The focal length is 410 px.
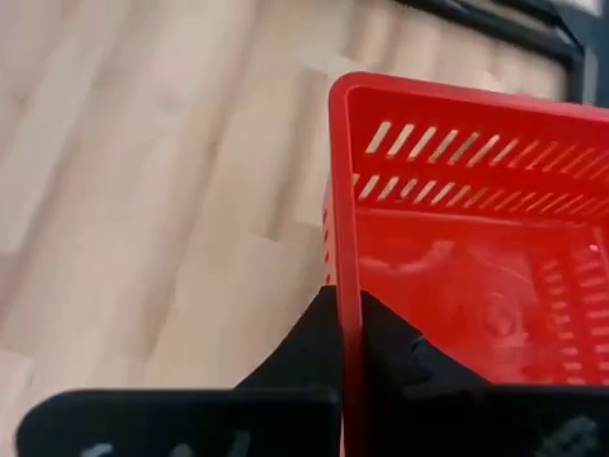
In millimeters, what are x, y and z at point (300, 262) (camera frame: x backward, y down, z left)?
(-413, 34, 4)

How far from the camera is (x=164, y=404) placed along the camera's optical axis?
0.111ft

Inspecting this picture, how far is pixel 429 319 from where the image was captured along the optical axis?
0.559 feet

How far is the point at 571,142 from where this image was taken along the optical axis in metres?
0.14

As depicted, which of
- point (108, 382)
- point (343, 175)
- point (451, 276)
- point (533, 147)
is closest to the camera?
point (343, 175)

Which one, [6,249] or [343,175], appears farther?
[6,249]

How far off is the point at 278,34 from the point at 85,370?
15.63 inches

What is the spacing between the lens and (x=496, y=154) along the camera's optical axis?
0.494ft

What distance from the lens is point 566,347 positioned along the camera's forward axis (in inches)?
7.08

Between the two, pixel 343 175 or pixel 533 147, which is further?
pixel 533 147

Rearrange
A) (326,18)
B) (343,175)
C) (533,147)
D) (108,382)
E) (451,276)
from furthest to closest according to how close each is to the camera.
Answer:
(326,18), (108,382), (451,276), (533,147), (343,175)

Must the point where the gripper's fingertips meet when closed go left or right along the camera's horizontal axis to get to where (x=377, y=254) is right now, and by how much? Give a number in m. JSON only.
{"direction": "right", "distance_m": 0.021}

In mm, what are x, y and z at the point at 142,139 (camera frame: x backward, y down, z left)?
(-409, -90, 162)

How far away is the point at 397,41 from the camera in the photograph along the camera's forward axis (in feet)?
1.64

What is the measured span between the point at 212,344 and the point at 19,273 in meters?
0.18

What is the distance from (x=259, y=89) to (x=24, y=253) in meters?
0.28

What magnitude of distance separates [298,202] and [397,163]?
0.28 m

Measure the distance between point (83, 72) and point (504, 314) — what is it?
0.44m

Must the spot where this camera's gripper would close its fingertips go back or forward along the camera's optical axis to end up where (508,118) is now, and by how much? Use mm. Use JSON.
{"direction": "forward", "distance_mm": 24}

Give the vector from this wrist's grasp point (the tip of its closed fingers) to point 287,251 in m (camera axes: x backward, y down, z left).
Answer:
(-0.304, 0.005, 0.028)

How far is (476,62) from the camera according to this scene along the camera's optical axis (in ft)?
1.69

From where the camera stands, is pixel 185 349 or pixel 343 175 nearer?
pixel 343 175

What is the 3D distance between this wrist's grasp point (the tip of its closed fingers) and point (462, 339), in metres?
0.09

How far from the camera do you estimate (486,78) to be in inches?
20.22

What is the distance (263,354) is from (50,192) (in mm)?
251

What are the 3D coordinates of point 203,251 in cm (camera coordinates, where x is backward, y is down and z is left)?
(-39.7, 2.3, 9.8)

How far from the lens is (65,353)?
354mm
